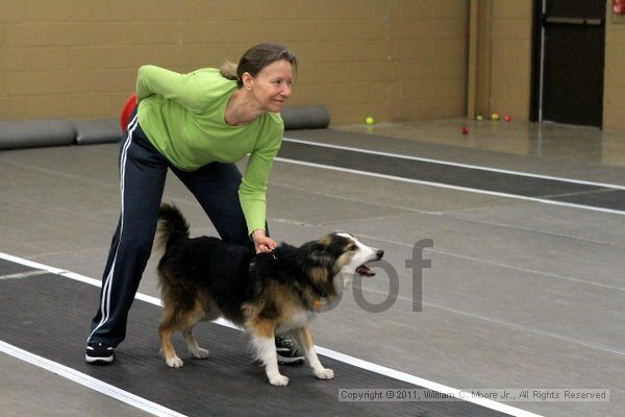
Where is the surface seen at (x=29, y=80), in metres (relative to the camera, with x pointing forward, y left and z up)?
(12.73, 3.26, 1.47)

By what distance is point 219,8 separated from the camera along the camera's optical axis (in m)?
13.9

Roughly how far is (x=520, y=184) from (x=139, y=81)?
618cm

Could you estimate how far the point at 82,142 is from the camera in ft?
41.8

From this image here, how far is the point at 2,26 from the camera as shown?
12430mm

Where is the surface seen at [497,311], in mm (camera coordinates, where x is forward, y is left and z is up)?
(6328, -1060, -588)

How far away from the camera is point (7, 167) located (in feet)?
36.8

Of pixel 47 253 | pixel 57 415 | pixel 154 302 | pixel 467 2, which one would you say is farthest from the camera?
pixel 467 2

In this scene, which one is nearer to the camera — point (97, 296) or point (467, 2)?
point (97, 296)

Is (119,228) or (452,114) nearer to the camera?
(119,228)

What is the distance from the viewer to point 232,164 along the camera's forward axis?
17.9 ft

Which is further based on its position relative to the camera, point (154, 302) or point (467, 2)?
point (467, 2)

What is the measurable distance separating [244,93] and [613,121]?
35.5 ft

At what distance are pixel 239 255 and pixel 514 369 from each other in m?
1.43

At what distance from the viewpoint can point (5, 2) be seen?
12.4 meters

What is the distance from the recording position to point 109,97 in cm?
1337

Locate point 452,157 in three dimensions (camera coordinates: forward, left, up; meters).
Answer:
(12.44, -1.58, 0.57)

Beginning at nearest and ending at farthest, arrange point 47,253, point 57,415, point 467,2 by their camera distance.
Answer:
point 57,415, point 47,253, point 467,2

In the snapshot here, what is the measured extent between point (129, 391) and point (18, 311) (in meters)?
1.56

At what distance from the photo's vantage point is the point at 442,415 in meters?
4.66

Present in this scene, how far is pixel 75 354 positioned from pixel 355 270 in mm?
1556

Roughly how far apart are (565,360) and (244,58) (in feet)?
7.08

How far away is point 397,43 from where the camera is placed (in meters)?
15.6
